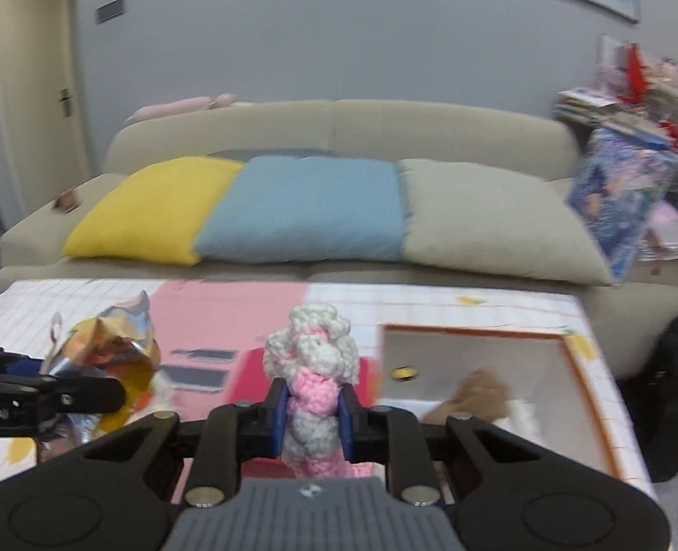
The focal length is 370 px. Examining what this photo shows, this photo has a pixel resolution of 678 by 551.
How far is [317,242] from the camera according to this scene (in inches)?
26.74

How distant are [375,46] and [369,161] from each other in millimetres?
700

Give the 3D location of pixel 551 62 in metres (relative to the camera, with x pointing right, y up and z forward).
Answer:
(0.893, 0.901, 1.156)

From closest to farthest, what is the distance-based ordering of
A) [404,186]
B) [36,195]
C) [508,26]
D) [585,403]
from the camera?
[585,403] < [404,186] < [508,26] < [36,195]

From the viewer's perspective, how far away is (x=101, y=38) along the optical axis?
121.3 cm

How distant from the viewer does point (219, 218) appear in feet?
2.329

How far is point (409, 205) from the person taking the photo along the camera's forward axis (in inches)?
28.79

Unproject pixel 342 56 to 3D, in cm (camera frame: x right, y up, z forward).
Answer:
(2.5, 86.2, 126.7)

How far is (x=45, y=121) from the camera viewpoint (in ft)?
6.513

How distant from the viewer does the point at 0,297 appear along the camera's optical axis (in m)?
0.635

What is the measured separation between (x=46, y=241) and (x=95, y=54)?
1122mm

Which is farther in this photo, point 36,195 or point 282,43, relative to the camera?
point 36,195

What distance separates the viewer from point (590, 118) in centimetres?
103.4

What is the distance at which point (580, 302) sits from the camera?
0.659 meters

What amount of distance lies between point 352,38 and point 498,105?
2.093 feet

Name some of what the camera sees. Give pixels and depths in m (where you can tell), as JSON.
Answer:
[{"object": "knit toy", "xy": [312, 365], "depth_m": 0.124}, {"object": "box", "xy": [492, 365]}, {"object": "worktop", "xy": [231, 310], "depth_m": 0.582}]

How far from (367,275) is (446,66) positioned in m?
1.065

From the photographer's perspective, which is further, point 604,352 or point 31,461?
point 604,352
